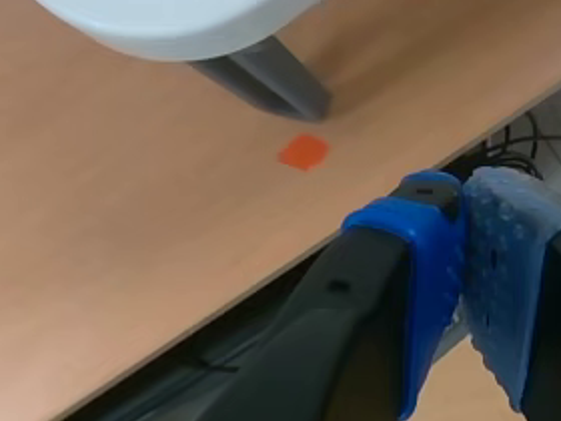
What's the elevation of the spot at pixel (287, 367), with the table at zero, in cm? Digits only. 36.5
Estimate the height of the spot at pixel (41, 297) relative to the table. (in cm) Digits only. 0.0
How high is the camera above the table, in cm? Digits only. 44.3
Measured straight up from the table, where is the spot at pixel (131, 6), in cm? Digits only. 22.8
